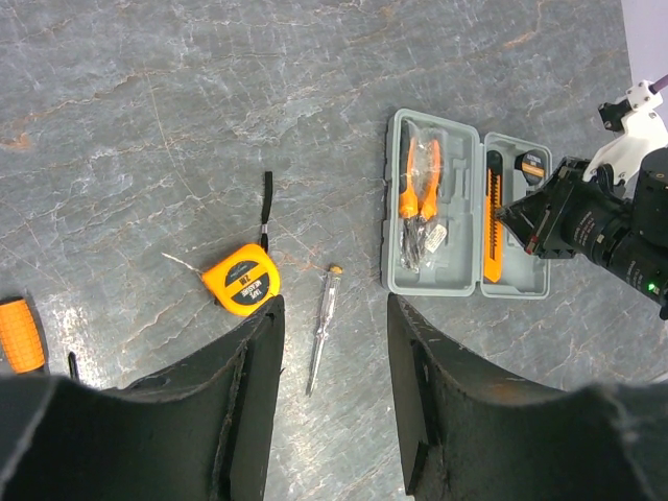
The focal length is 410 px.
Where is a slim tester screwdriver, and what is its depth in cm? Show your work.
Pixel: (323, 329)
Endpoints: (309, 396), (336, 265)
Apparent size = sqrt((336 - 309)^2 + (396 - 265)^2) = 134 px
Physical size: about 13.4 cm
Distance = focal length * physical size / apparent size = 410 * 13.4 / 134 = 41.0 cm
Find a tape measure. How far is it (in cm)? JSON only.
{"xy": [242, 279], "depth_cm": 36.5}
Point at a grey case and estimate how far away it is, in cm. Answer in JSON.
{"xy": [475, 209], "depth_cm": 48.5}
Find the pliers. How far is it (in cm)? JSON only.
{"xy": [429, 203], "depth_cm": 45.1}
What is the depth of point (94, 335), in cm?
33.2
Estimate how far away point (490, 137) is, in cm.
50.1
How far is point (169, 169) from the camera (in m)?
0.361
